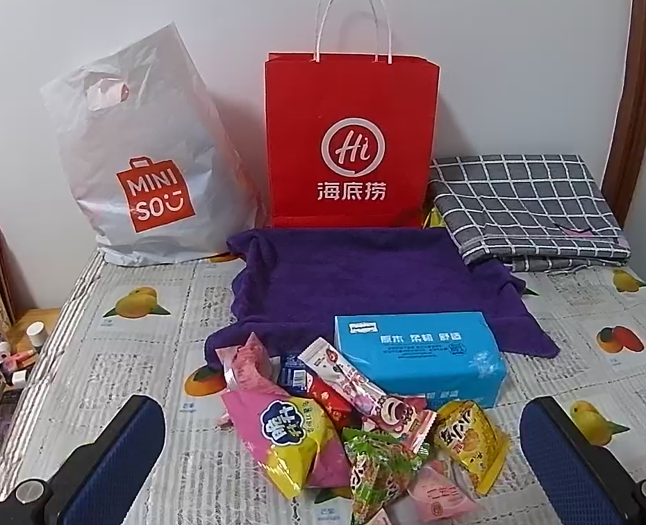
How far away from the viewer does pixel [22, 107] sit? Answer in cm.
about 56.8 centimeters
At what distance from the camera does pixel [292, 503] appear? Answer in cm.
about 30.1 centimeters
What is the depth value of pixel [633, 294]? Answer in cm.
about 53.8 centimeters
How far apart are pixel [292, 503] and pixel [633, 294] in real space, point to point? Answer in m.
about 0.580 meters
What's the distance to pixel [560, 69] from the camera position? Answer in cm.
about 63.0 centimeters
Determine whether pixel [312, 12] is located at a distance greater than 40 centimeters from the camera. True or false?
true
